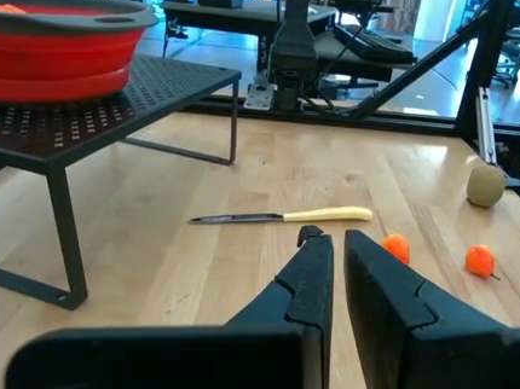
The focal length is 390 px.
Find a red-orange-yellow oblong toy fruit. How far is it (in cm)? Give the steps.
Pixel: (480, 257)
Edge pixels: (480, 244), (480, 276)
Size in the image = 276 - 244 = 32 px
Real size ~ 3.2 cm
Distance from the camera = focal length * real size / size in the image = 390 * 3.2 / 32 = 39.0 cm
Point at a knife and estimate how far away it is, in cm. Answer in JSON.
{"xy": [346, 213], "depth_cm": 47.7}
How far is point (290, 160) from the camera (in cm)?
62.3
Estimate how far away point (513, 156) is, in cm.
82.0
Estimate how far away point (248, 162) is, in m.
0.60
